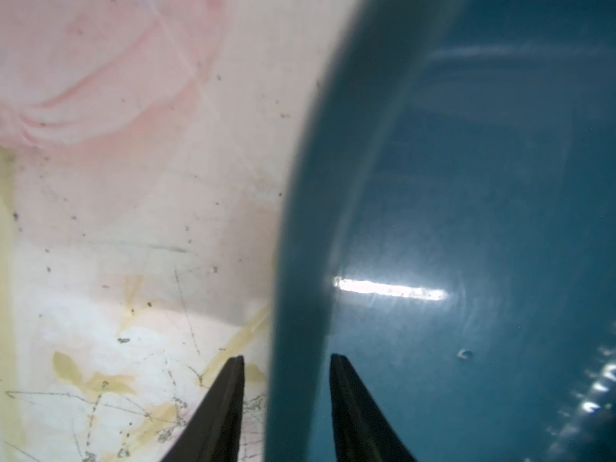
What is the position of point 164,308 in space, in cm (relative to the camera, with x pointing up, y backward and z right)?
(-3.0, -10.4, -6.0)

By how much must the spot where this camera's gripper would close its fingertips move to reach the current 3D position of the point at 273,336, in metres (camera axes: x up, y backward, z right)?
(0.006, -0.016, -0.008)

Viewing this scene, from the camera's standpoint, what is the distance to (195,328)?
10.9 cm

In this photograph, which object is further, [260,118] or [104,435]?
[104,435]

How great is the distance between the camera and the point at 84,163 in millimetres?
80

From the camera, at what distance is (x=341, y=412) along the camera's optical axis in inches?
3.30

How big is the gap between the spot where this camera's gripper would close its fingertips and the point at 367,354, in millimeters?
39

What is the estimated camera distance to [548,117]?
0.286 feet

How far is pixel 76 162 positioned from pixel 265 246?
0.225ft

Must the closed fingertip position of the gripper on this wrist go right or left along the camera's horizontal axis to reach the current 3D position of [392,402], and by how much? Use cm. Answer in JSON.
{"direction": "right", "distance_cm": 4.7}

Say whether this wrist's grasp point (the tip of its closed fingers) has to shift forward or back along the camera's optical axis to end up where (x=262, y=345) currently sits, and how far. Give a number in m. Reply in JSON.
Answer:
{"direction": "forward", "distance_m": 0.018}

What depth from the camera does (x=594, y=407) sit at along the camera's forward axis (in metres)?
0.136

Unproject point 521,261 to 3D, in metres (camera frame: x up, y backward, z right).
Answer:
(-0.011, -0.105, 0.080)

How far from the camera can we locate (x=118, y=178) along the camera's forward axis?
83 millimetres

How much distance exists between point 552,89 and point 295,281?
0.100 metres

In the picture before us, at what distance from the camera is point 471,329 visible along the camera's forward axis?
11.5 centimetres

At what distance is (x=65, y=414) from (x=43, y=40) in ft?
0.513

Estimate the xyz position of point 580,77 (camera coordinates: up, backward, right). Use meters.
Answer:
(0.043, -0.084, 0.081)

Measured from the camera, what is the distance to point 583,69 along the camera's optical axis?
0.273ft

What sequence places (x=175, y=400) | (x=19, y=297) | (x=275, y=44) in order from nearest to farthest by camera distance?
1. (x=275, y=44)
2. (x=19, y=297)
3. (x=175, y=400)

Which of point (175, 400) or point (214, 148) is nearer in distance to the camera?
point (214, 148)

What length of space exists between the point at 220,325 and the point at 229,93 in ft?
0.277

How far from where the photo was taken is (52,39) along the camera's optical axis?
67 mm

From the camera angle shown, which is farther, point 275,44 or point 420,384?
point 420,384

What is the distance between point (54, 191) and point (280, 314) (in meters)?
0.092

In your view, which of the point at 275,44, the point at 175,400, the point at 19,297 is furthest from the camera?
the point at 175,400

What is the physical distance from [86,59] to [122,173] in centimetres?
3.2
